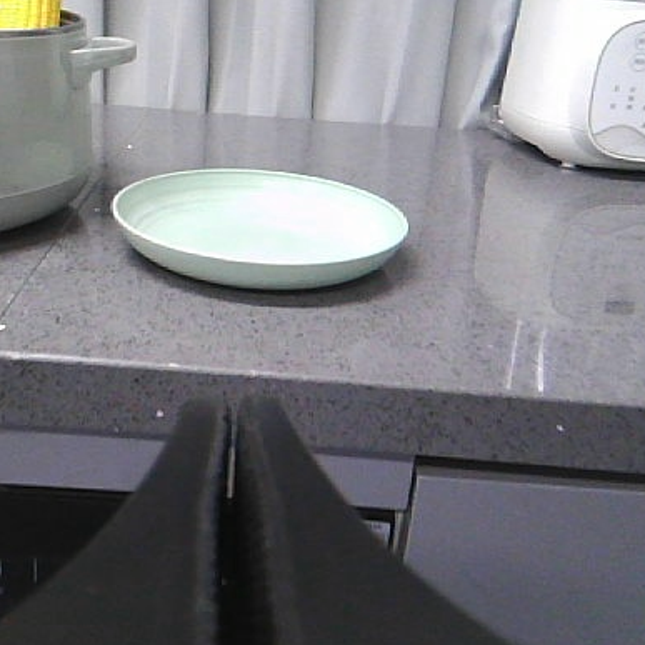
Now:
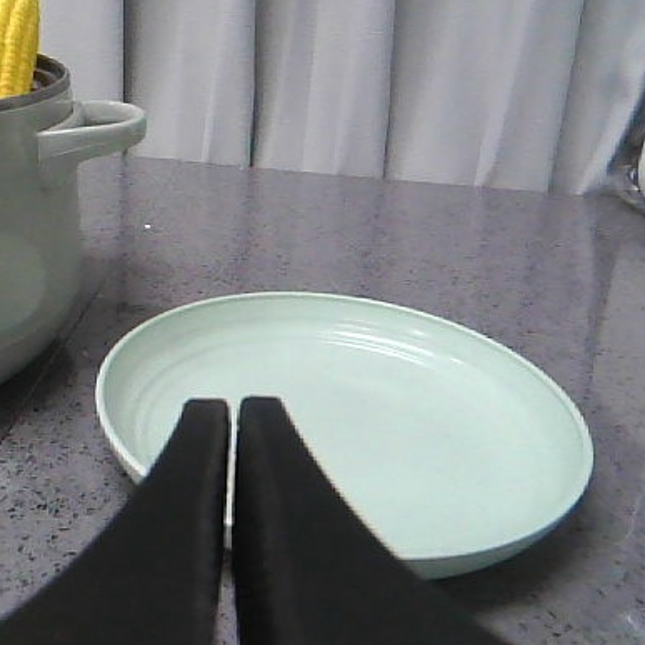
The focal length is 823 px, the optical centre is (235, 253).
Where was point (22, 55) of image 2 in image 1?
[53, 7]
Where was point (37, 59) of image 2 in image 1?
[60, 12]
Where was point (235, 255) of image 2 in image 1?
[196, 163]
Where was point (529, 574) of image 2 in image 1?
[367, 293]
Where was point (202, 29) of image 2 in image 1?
[165, 2]
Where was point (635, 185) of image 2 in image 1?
[498, 118]
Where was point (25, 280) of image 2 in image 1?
[65, 145]
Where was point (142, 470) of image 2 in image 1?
[145, 237]
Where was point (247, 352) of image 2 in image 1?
[205, 204]
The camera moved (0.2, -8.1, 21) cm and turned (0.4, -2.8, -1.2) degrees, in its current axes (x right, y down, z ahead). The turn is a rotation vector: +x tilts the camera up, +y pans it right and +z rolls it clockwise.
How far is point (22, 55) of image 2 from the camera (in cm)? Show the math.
Same point in image 1: (53, 7)
Lens distortion: small
Corrected for the turn = (53, 7) rotated by (-0.4, 2.8, 1.2) degrees = (100, 12)
Parallax in x = 100 - 22 = 78 px
Pixels from centre = 100 - 235 = -135 px
Depth = (focal length * move right - pixels from centre * move ahead) / parallax = (823 * 0.2 - (-135) * 21) / 78 = (164.6 - (-2835)) / 78 = 2999.6 / 78 = 38.5 cm
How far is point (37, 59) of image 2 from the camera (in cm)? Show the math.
Same point in image 1: (60, 12)
Lens distortion: small
Corrected for the turn = (60, 12) rotated by (-0.4, 2.8, 1.2) degrees = (107, 17)
Parallax in x = 107 - 37 = 70 px
Pixels from centre = 107 - 235 = -128 px
Depth = (focal length * move right - pixels from centre * move ahead) / parallax = (823 * 0.2 - (-128) * 21) / 70 = (164.6 - (-2688)) / 70 = 2852.6 / 70 = 40.8 cm
